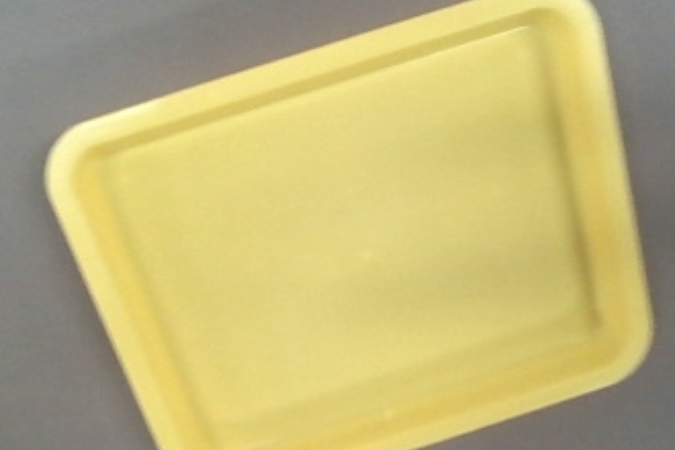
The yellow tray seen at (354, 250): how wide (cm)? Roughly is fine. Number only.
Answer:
34
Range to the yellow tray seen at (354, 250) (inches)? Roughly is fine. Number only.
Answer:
20
